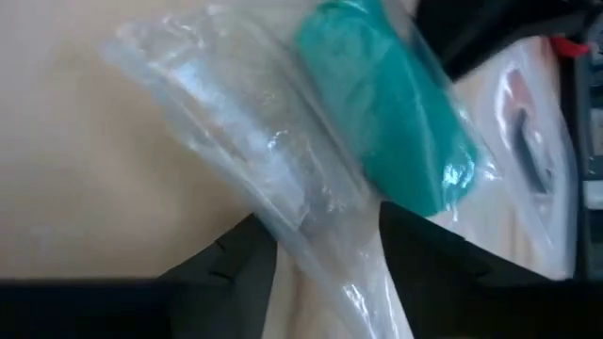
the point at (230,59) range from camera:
11.7cm.
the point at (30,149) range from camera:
7.7cm.
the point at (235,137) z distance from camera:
11.4cm.
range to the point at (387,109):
13.5cm.
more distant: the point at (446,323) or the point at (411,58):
The point at (411,58).
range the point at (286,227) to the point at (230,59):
6.9cm.
